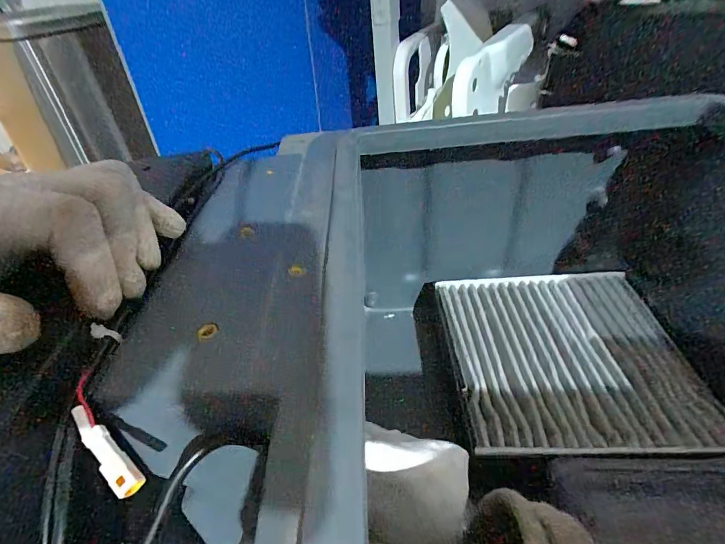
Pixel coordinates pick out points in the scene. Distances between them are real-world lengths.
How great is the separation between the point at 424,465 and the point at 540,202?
0.944ft

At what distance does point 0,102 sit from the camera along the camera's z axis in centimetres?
87.5

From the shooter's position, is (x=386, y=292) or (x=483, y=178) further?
(x=386, y=292)

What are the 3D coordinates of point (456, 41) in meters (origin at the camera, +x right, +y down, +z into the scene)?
(0.182, -0.450, 0.823)

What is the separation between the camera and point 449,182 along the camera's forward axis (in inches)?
15.11

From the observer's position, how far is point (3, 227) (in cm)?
15.0

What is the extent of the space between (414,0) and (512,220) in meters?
0.461

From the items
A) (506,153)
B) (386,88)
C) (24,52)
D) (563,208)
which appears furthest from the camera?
(386,88)

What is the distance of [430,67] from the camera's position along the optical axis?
2.773 feet

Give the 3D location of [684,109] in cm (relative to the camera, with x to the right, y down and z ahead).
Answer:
(21.9, -11.1, 29.9)

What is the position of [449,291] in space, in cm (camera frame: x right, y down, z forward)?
(8.6, 1.9, 41.8)

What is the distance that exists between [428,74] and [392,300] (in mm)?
619

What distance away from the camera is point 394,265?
0.450 m

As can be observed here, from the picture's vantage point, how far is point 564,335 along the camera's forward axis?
37.0 cm

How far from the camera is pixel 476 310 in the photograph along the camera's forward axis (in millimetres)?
396

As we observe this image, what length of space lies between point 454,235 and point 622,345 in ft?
0.557

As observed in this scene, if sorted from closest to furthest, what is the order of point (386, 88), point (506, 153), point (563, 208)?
point (506, 153) → point (563, 208) → point (386, 88)

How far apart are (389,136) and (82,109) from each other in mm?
795

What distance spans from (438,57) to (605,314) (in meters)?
0.631

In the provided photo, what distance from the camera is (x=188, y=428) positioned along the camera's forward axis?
15.9 centimetres

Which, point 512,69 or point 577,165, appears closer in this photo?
point 577,165

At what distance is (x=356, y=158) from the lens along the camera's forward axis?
0.321 meters

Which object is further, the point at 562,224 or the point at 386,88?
the point at 386,88
